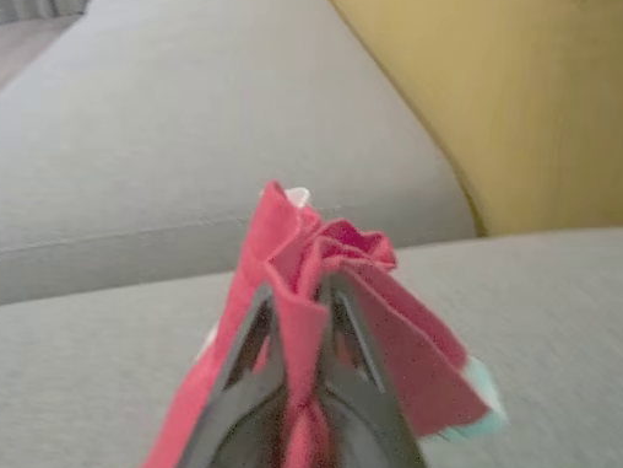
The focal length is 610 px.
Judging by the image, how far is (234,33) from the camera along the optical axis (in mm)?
897

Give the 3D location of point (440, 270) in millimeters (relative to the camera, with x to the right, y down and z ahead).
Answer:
(74, 21, 347)

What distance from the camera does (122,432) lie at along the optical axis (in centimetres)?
24.3

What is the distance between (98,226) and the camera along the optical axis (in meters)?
0.497

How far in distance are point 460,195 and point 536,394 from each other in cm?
31.3

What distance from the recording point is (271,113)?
61.3 centimetres

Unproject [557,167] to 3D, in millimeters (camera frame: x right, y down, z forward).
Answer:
(191, -51, 475)

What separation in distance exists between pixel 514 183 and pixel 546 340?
0.254m

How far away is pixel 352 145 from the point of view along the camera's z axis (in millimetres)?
567

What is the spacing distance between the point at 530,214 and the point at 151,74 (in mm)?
480

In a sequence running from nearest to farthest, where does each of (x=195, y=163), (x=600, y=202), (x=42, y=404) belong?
(x=42, y=404), (x=600, y=202), (x=195, y=163)

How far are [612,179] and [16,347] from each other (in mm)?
424

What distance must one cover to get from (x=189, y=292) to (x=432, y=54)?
0.437 m

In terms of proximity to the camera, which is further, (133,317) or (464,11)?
(464,11)

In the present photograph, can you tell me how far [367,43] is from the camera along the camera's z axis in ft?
3.291

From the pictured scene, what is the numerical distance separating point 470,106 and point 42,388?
0.437m

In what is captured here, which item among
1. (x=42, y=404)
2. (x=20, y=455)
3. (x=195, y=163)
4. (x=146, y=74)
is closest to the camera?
(x=20, y=455)

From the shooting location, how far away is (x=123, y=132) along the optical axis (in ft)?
1.947

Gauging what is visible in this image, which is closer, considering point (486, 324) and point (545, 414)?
point (545, 414)

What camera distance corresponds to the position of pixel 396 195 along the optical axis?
1.705 ft

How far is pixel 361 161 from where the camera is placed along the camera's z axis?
546 mm

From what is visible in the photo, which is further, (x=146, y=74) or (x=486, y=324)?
(x=146, y=74)

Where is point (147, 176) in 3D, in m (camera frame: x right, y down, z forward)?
(-0.144, -0.050, 0.529)
